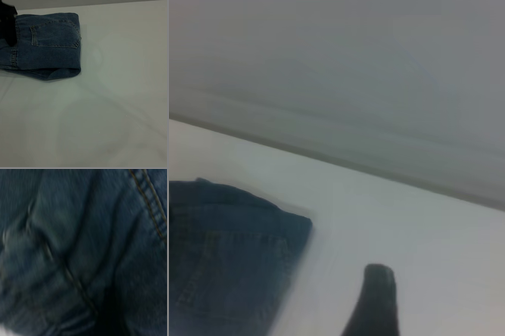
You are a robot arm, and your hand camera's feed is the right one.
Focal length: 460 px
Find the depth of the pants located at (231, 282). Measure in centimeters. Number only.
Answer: 62.5
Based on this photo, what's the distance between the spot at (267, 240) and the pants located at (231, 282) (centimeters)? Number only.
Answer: 7.6
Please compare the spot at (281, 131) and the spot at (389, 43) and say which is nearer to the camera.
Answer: spot at (389, 43)
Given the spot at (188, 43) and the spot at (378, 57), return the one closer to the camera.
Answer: spot at (378, 57)
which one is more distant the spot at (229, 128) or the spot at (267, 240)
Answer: spot at (229, 128)
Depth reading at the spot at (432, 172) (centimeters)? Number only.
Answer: 80.2
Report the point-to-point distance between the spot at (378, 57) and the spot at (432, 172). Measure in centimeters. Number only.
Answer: 26.0
